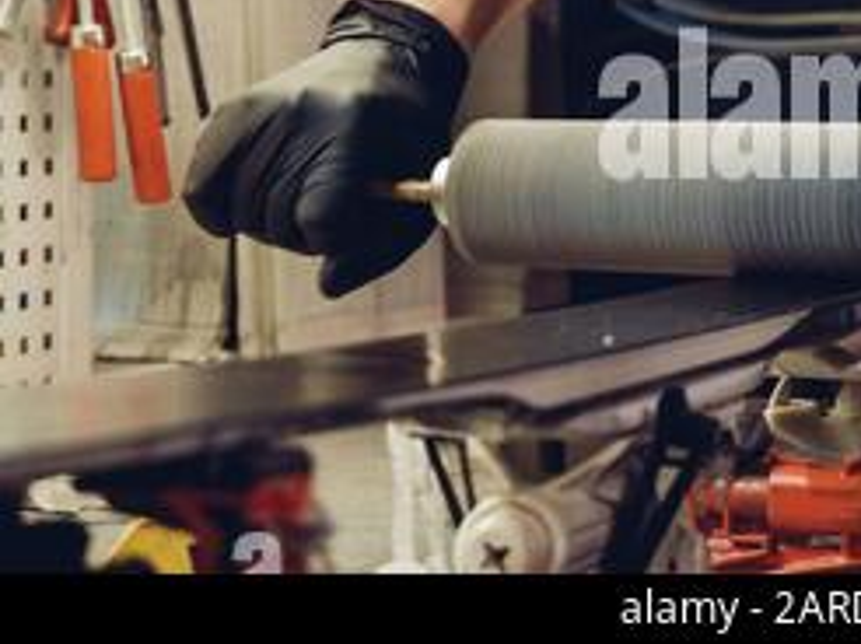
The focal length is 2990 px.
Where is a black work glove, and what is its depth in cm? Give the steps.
Pixel: (337, 145)
Opposite edges: (253, 236), (442, 26)
Size in pixels = sqrt((442 - 253)**2 + (236 - 26)**2) = 283 px
True size ~ 13.0 cm
Distance from the camera = focal length * true size / size in pixels = 2990 * 13.0 / 283 = 137.3 cm
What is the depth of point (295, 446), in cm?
103.8
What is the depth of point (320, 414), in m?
1.03
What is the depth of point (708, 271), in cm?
123.4
